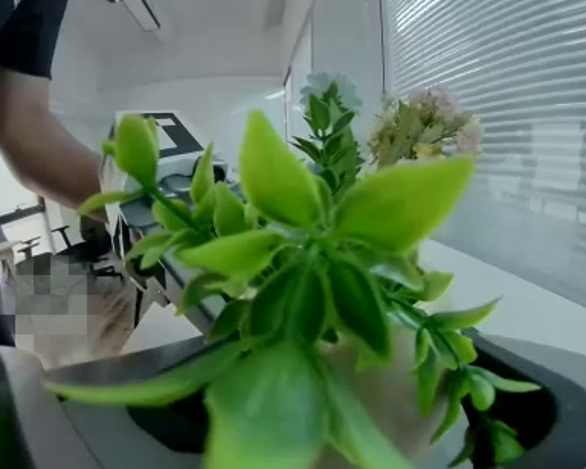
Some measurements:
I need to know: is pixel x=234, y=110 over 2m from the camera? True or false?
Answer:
True.
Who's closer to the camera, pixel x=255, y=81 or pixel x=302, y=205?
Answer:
pixel x=302, y=205
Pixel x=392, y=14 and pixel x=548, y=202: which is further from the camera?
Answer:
pixel x=392, y=14
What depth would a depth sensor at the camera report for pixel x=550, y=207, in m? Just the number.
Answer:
0.232
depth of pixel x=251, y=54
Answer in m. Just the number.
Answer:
2.942
